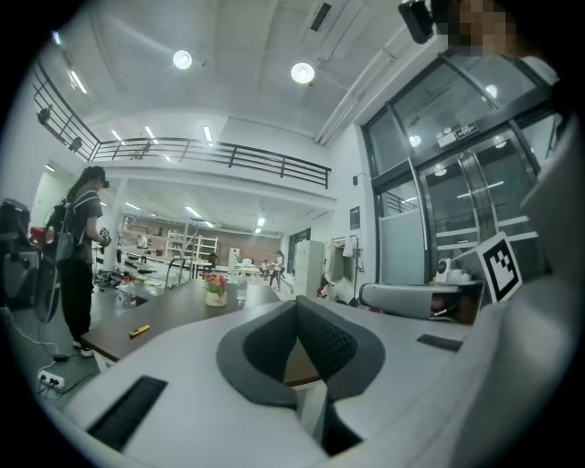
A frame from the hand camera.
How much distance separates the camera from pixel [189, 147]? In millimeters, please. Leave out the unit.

2575

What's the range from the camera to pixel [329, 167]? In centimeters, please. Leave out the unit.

371.5

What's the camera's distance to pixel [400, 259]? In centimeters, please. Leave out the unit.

187.1

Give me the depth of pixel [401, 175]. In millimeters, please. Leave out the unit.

1881

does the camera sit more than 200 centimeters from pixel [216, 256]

Yes.

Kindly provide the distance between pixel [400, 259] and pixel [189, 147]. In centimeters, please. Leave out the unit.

498.5

